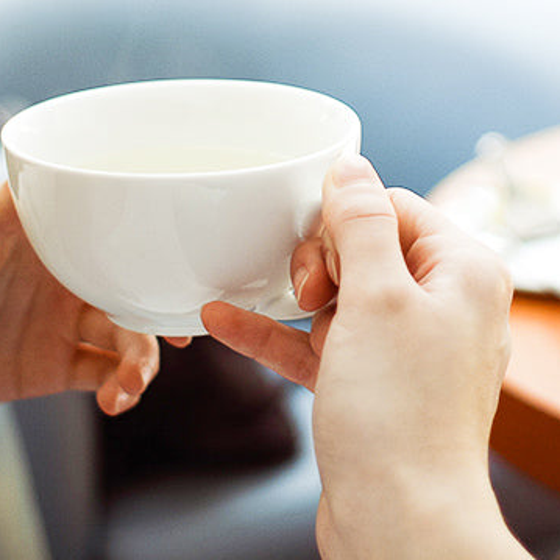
Work out how far the white cup at column 177, row 192 is from the camera's viewpoint.
Options: 525 mm | 1141 mm
=> 525 mm
how far is point column 78, row 131 from the metal spoon at column 518, row 195 in real life
Options: 353 mm | 206 mm
=> 353 mm
If I'm looking through this camera, how far away is the metal spoon at column 518, row 195?
Options: 881 mm | 197 mm | 93 mm | 417 mm
=> 881 mm
Give an estimate of the distance between the chair backrest at column 219, row 24 and the cup rim at column 180, row 175.
Options: 1000 mm | 525 mm
=> 1000 mm
